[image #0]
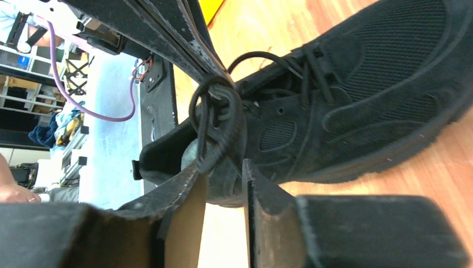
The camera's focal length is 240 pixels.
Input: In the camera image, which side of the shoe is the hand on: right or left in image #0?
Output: left
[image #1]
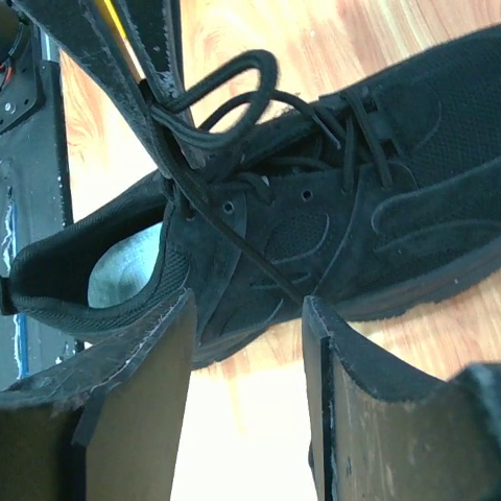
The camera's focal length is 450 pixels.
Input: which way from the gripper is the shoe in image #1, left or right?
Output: right
